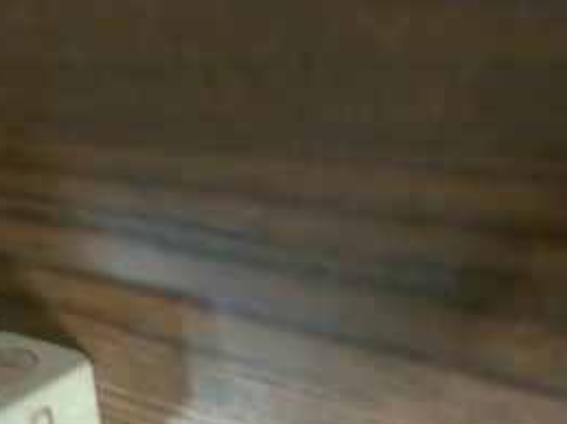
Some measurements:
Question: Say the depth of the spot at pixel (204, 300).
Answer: 122 mm

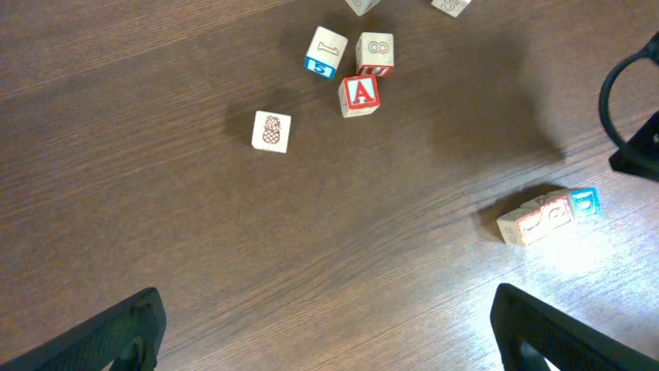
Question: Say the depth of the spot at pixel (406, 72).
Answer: 342 mm

